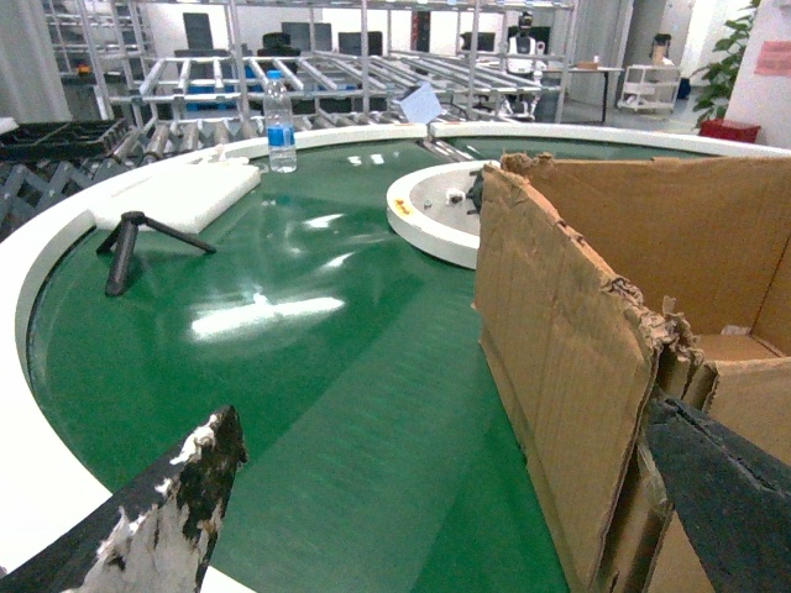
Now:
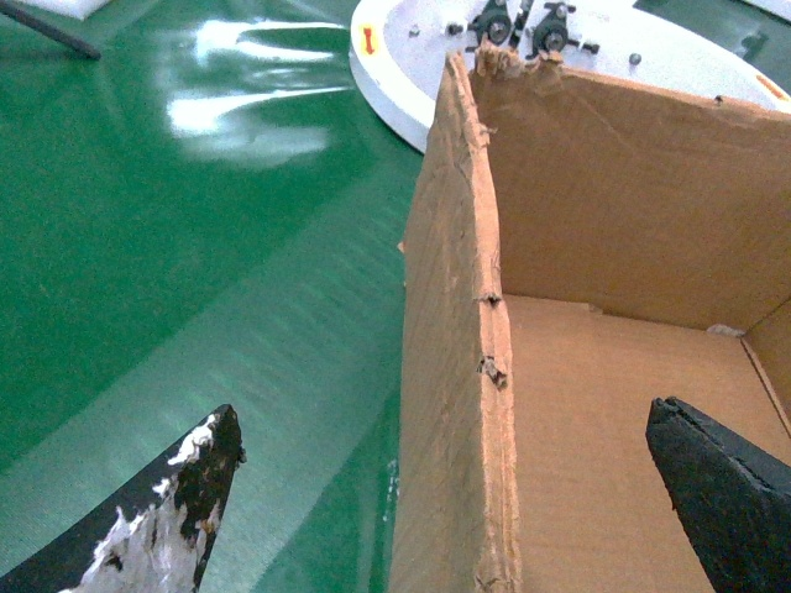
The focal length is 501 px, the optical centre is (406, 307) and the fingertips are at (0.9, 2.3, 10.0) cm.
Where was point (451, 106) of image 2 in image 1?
[497, 183]
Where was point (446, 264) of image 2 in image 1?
[523, 253]
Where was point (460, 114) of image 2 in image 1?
[505, 181]
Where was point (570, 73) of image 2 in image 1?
[558, 162]
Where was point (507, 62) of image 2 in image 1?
[521, 159]
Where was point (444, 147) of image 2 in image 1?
[498, 207]
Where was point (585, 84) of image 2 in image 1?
[569, 166]
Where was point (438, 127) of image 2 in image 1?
[490, 203]
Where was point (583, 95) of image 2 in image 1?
[570, 173]
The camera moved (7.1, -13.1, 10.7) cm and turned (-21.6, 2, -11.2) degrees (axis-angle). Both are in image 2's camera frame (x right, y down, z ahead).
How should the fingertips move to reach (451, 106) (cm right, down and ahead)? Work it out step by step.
Match in image 1: (497, 183)
Lens distortion: small
Corrected for the turn = (497, 183) rotated by (21.6, -2, 11.2) degrees = (541, -23)
Shift in y = -23 - 106 = -129 px
Pixels from centre = -23 - 307 = -330 px
Depth = (focal length * move down - pixels from centre * move ahead) / shift = (501 * (-13.1) - (-330) * 10.7) / (-129) = (-6563.1 - (-3531)) / (-129) = -3032.1 / (-129) = 23.5 cm
Right of the camera = (x - centre x) * depth / focal length = (451 - 406) * 23.5 / 501 = 2.1 cm
Down from the camera = (y - centre y) * depth / focal length = (106 - 307) * 23.5 / 501 = -9.4 cm
From the fingertips = (right, down, depth) - fingertips = (2.1, -9.4, 23.5) - (0.9, 2.3, 10.0) = (1.2, -11.7, 13.5) cm
Between the fingers? no
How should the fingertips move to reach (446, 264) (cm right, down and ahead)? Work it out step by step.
Match in image 1: (523, 253)
Lens distortion: small
Corrected for the turn = (523, 253) rotated by (21.6, -2, 11.2) degrees = (546, 72)
Shift in y = 72 - 264 = -192 px
Pixels from centre = 72 - 307 = -235 px
Depth = (focal length * move down - pixels from centre * move ahead) / shift = (501 * (-13.1) - (-235) * 10.7) / (-192) = (-6563.1 - (-2514.5)) / (-192) = -4048.6 / (-192) = 21.1 cm
Right of the camera = (x - centre x) * depth / focal length = (446 - 406) * 21.1 / 501 = 1.7 cm
Down from the camera = (y - centre y) * depth / focal length = (264 - 307) * 21.1 / 501 = -1.8 cm
From the fingertips = (right, down, depth) - fingertips = (1.7, -1.8, 21.1) - (0.9, 2.3, 10.0) = (0.8, -4.1, 11.1) cm
Between the fingers? no
